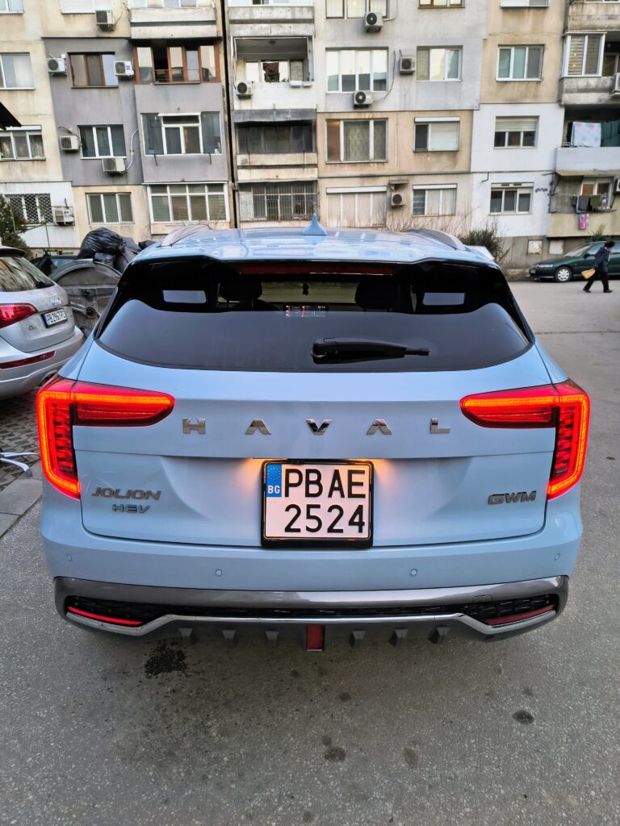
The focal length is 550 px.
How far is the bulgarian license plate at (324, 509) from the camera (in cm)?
146.0
